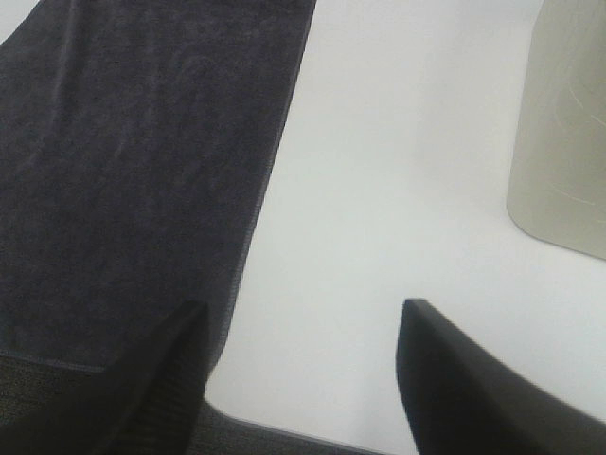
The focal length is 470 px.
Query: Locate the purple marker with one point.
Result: No purple marker in view, so I can't say.
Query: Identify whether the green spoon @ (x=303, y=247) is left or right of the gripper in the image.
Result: I don't see a green spoon.
